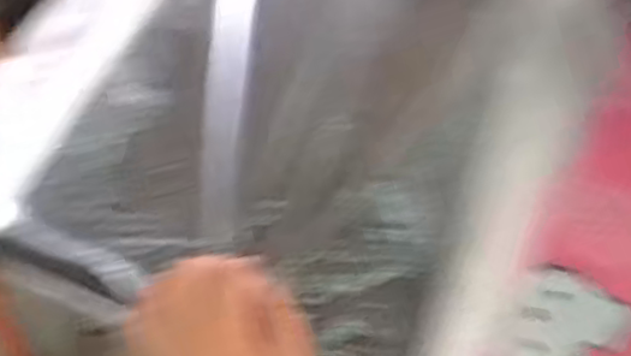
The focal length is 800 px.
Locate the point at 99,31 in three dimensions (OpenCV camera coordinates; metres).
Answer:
(-0.144, -0.097, 0.526)

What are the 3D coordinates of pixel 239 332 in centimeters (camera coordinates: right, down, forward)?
(-3.9, 7.9, 41.6)

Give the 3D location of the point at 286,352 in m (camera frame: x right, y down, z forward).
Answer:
(-0.015, 0.089, 0.416)

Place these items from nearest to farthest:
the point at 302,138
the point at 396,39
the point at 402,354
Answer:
the point at 402,354
the point at 302,138
the point at 396,39

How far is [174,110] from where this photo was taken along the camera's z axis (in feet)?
1.667

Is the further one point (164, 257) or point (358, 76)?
point (358, 76)

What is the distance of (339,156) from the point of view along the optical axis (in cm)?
49.6

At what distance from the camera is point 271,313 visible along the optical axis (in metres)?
0.424

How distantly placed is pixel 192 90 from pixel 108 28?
0.239ft

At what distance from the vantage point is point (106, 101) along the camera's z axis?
0.507 meters

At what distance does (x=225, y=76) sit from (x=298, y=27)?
65 millimetres

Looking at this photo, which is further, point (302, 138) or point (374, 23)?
point (374, 23)

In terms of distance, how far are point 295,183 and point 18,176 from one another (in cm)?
16.5

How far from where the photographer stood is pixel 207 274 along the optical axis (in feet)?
1.394

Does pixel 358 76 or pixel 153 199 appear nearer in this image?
pixel 153 199

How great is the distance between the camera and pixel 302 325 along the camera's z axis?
16.74 inches

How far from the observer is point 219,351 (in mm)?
421

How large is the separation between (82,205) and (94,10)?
142mm

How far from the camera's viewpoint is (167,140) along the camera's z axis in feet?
1.634

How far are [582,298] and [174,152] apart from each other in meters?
0.264

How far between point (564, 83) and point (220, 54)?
239 mm

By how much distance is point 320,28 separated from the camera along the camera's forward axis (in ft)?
1.838

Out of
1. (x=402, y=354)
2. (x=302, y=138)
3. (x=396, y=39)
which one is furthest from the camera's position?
(x=396, y=39)
